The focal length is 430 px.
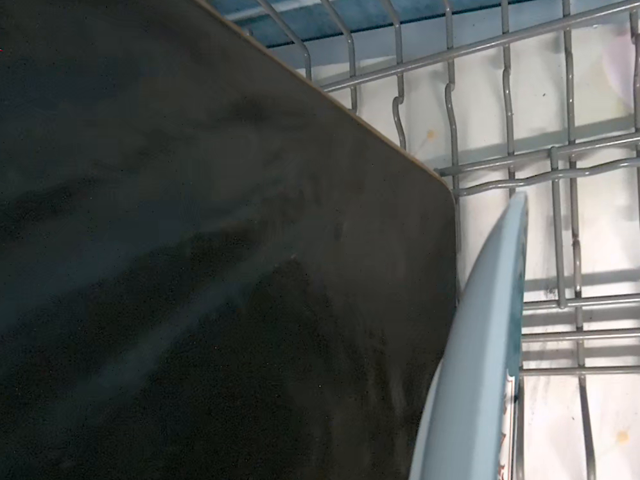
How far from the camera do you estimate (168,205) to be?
96mm

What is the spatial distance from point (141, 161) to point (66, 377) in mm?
38

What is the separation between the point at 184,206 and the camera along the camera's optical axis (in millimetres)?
98

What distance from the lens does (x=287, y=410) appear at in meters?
0.116

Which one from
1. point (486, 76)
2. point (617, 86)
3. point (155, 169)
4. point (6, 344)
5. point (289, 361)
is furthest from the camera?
point (486, 76)

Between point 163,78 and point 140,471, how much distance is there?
2.78 inches

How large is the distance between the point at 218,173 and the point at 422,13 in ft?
0.650

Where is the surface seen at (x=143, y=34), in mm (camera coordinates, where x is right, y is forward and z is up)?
(-31, 97, 34)

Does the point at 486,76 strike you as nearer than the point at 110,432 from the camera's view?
No

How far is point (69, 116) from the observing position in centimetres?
8.5

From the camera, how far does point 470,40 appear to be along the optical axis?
0.240m

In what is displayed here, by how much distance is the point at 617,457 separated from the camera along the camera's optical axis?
164 mm

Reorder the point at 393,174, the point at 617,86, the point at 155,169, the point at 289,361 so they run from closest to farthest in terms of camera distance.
the point at 155,169 → the point at 289,361 → the point at 393,174 → the point at 617,86

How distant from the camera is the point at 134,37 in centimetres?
9.6

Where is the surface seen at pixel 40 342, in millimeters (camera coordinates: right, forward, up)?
(-42, 77, -16)

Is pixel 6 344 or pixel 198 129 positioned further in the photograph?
pixel 198 129

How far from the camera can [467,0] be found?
24.1 centimetres

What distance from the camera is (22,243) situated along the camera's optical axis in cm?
7.7

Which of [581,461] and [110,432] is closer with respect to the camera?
[110,432]

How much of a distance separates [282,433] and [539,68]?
0.207 meters

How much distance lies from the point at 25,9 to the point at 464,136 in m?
0.192

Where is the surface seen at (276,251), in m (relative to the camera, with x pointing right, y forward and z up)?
(-0.010, 0.117, -0.004)

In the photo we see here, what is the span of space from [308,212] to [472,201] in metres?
0.124
